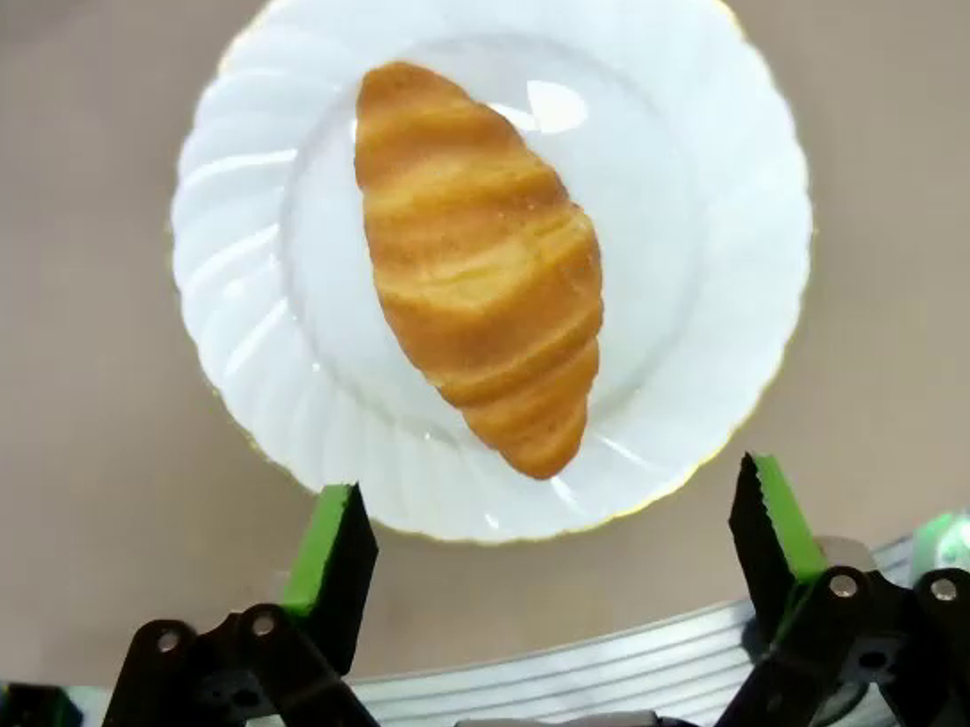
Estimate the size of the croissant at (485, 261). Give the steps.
Real span ≈ 13.1 cm
Opposite edges: (455, 84), (522, 472)
Span in the image = √((522 − 455)² + (472 − 84)²) = 394 px
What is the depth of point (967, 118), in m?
0.217
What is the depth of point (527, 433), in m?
0.211
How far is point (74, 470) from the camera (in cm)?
24.3
